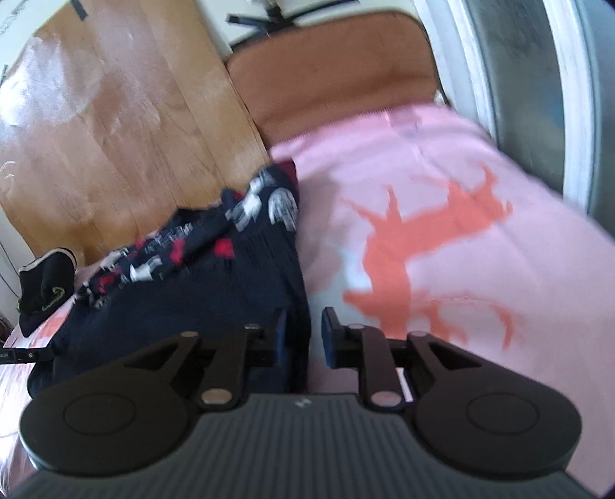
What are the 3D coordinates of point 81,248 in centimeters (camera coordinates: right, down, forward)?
(-51.2, -0.6, 51.7)

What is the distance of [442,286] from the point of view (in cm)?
18.3

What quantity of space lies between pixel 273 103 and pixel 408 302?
340 mm

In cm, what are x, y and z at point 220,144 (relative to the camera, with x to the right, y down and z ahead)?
(-13.0, -16.6, 41.2)

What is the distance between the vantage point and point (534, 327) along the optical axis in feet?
0.412

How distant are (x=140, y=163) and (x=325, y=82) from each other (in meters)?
0.334

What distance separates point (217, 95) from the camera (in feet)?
1.221

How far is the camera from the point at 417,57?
13.36 inches

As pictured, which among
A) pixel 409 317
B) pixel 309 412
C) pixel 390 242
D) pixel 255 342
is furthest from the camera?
pixel 390 242

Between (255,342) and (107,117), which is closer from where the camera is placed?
(255,342)

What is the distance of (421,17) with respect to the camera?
1.014ft

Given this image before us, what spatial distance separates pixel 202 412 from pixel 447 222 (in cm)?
24.2

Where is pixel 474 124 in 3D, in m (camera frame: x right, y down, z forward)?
(0.280, -0.207, 0.378)

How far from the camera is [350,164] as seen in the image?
0.404 meters

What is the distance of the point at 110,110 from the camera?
14.51 inches

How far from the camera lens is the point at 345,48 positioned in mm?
338

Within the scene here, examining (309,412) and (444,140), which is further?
(444,140)

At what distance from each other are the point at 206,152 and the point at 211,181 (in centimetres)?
4.9

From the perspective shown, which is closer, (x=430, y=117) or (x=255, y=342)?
(x=255, y=342)

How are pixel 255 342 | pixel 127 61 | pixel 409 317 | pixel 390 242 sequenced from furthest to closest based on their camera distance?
pixel 127 61 > pixel 390 242 > pixel 409 317 > pixel 255 342

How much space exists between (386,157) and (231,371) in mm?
389

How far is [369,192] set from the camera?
32.9cm

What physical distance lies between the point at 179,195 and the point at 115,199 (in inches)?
5.79
